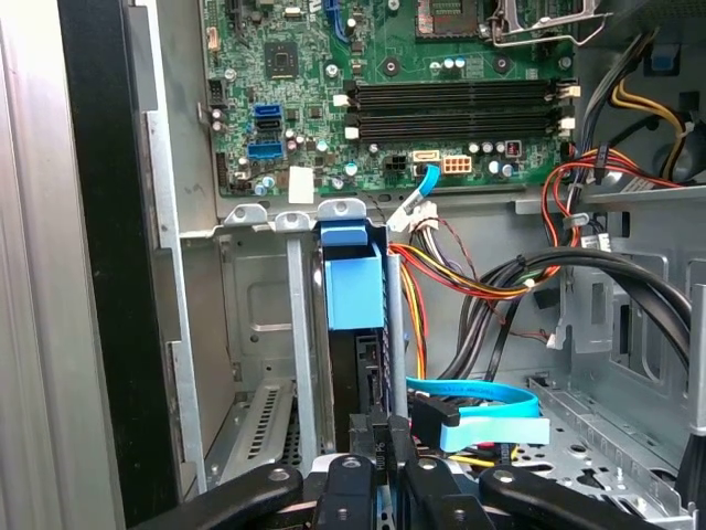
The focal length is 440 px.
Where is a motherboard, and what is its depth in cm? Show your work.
Position in the image: (359, 93)
Opposite edges: (209, 98), (570, 98)
Size in the image = 570 − 209 = 361 px
Physical size ≈ 24.3 cm
Depth = focal length × physical size / size in the image = 440 × 24.3 / 361 = 29.6 cm
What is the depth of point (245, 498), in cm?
9.4
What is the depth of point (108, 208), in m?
0.141
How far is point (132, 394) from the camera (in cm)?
14.9
